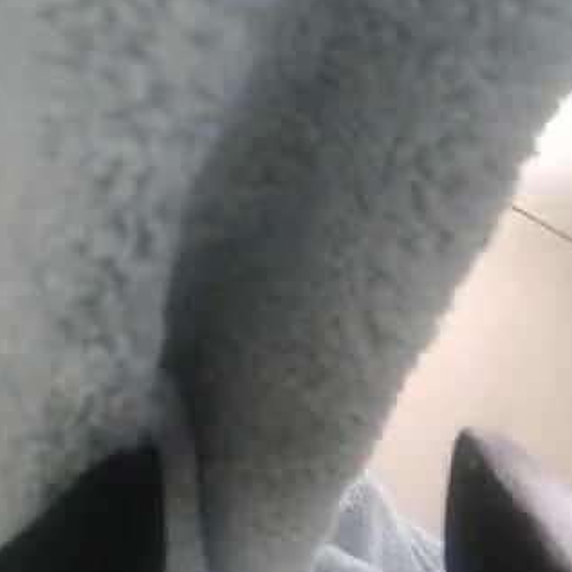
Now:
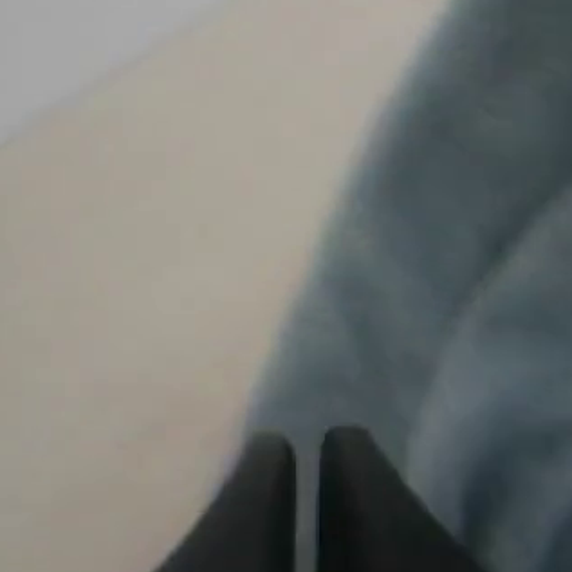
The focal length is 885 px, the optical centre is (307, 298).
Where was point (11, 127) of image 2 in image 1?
out of view
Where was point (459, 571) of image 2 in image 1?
on the gripper
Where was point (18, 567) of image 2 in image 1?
out of view
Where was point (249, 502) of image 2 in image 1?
on the gripper
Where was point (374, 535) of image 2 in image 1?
on the gripper
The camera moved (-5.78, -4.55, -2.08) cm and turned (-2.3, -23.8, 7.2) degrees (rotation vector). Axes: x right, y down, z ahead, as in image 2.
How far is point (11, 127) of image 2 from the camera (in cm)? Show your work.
Same point in image 1: out of view, so can't triangulate
Estimated depth ≈ 57.8 cm
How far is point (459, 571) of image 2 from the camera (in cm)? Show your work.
Same point in image 1: it moves with the camera, so can't triangulate
Estimated depth ≈ 8.0 cm
